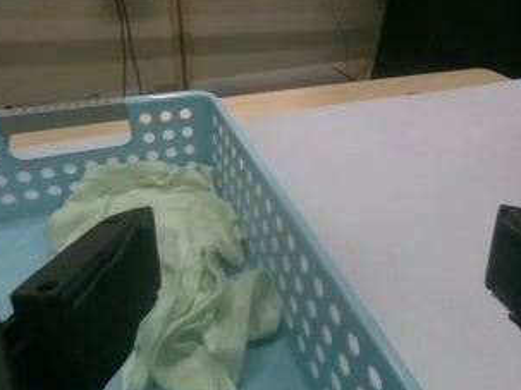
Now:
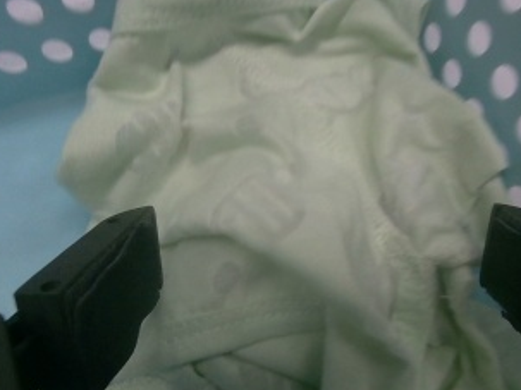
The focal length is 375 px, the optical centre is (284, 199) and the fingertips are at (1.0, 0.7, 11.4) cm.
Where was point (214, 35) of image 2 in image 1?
[125, 183]
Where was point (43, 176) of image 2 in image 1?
[31, 243]
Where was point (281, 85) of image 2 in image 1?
[152, 201]
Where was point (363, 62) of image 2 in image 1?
[192, 194]
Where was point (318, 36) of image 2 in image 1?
[173, 185]
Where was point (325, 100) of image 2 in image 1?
[170, 205]
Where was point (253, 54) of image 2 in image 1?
[143, 191]
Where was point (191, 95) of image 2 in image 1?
[111, 204]
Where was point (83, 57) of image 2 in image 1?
[64, 193]
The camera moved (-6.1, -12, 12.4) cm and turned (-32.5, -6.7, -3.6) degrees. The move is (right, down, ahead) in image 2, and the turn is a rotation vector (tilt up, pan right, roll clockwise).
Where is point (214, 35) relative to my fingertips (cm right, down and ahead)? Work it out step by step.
In image 1: (125, 183)
Lens distortion: small
With the camera's turn undone = (125, 183) rotated by (32.5, 6.7, 3.6) degrees = (156, -68)
Parallax in y = -68 - 35 = -103 px
Pixels from centre = -68 - 199 = -267 px
Depth = (focal length × move down - pixels from centre × move ahead) / parallax = (375 × (-12) - (-267) × 12.4) / (-103) = (-4500 - (-3310.8)) / (-103) = -1189.2 / (-103) = 11.5 cm
Right of the camera = (x - centre x) × depth / focal length = (214 - 284) × 11.5 / 375 = -2.1 cm
Down from the camera = (y - centre y) × depth / focal length = (35 - 199) × 11.5 / 375 = -5.0 cm
From the fingertips = (right, down, depth) - fingertips = (-2.1, -5.0, 11.5) - (1.0, 0.7, 11.4) = (-3.1, -5.7, 0.1) cm
If I closed now, would that point be between the fingertips? no
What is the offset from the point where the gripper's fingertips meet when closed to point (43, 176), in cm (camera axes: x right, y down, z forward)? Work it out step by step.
In image 1: (31, 243)
Lens distortion: small
With the camera's turn undone = (31, 243) rotated by (32.5, 6.7, 3.6) degrees = (72, 6)
Parallax in y = 6 - 176 = -170 px
Pixels from centre = 6 - 199 = -193 px
Depth = (focal length × move down - pixels from centre × move ahead) / parallax = (375 × (-12) - (-193) × 12.4) / (-170) = (-4500 - (-2393.2)) / (-170) = -2106.8 / (-170) = 12.4 cm
Right of the camera = (x - centre x) × depth / focal length = (43 - 284) × 12.4 / 375 = -8.0 cm
Down from the camera = (y - centre y) × depth / focal length = (176 - 199) × 12.4 / 375 = -0.8 cm
From the fingertips = (right, down, depth) - fingertips = (-8.0, -0.8, 12.4) - (1.0, 0.7, 11.4) = (-9.0, -1.5, 1.0) cm
If I closed now, would that point be between the fingertips? no
